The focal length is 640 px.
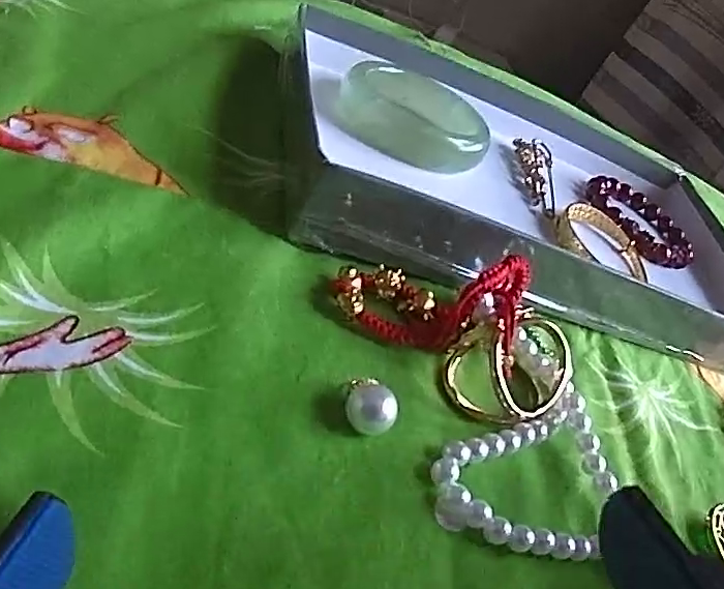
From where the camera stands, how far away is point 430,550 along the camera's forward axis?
152mm

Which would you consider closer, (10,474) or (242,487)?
(10,474)

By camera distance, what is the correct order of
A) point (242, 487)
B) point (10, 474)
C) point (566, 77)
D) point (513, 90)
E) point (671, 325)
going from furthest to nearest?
point (566, 77) → point (513, 90) → point (671, 325) → point (242, 487) → point (10, 474)

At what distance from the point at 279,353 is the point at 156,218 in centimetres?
5.9

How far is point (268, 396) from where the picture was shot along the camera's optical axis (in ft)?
0.541

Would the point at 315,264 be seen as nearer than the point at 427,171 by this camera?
Yes

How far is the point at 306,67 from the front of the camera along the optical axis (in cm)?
24.4

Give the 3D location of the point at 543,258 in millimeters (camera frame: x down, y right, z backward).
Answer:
(-13, 66, -226)

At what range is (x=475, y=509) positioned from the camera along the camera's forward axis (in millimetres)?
160

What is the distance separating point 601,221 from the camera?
329 mm

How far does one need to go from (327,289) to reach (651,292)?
137mm

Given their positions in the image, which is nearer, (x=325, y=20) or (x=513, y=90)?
(x=325, y=20)

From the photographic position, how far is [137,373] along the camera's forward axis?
152mm

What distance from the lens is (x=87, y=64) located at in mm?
243

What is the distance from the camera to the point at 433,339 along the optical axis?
201 mm

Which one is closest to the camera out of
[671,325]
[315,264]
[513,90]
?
[315,264]

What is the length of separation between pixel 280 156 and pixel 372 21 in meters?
0.247

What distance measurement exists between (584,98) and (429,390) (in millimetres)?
897

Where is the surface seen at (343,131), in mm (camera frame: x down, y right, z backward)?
(-73, -8, -282)

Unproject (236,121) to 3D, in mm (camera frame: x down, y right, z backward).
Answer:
(-72, -51, -254)

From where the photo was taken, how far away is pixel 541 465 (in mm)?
191

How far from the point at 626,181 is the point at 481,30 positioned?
0.822m

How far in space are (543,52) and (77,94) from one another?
43.52 inches
